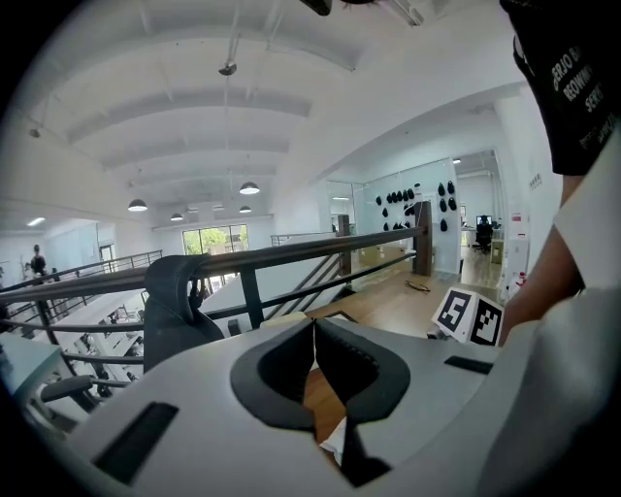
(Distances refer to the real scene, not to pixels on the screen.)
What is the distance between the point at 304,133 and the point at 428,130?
2553 mm

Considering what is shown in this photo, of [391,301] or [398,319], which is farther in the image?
[391,301]

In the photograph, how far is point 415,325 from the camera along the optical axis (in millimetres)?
401

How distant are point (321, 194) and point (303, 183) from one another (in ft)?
1.69

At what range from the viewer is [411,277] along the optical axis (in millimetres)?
791

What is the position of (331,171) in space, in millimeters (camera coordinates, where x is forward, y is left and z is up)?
(2596, -359, 1464)

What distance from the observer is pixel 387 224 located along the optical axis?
366.8cm

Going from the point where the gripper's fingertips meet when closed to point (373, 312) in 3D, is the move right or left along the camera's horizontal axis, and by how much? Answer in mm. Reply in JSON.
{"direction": "right", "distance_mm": 229}

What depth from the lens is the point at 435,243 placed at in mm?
2630

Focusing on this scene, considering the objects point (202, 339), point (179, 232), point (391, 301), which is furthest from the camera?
point (179, 232)

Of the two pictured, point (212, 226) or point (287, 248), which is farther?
point (212, 226)

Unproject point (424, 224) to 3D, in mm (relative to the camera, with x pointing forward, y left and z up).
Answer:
(1262, -1134, 234)

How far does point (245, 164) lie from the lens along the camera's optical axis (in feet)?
13.42

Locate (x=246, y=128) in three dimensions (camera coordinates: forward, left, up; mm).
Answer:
(2715, 1548, 2818)

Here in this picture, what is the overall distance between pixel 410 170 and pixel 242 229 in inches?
228.70

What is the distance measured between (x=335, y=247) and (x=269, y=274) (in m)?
1.51

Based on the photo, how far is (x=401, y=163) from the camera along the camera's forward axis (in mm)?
2821

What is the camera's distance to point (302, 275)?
87.54 inches

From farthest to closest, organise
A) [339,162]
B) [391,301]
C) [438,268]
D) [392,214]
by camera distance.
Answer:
[392,214] → [438,268] → [339,162] → [391,301]

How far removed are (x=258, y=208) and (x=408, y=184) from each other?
5.04 m

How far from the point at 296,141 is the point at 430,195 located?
3.43 m

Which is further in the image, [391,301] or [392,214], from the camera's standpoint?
[392,214]

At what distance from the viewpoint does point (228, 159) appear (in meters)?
3.59

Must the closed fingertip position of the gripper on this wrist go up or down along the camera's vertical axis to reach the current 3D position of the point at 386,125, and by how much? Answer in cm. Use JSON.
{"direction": "up", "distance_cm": 147.2}

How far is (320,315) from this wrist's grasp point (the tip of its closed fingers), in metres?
0.47

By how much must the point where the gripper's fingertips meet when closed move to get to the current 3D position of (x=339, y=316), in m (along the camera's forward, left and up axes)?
(0.399, -0.091, -0.204)

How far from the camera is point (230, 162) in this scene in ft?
12.27
